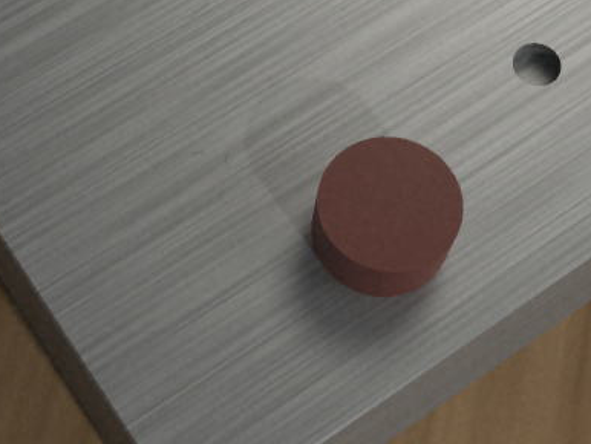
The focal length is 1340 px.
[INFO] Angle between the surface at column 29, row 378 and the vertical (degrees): 90
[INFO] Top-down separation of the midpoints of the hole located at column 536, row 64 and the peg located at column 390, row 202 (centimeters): 5
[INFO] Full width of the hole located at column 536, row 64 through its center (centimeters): 1
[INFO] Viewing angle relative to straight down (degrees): 22
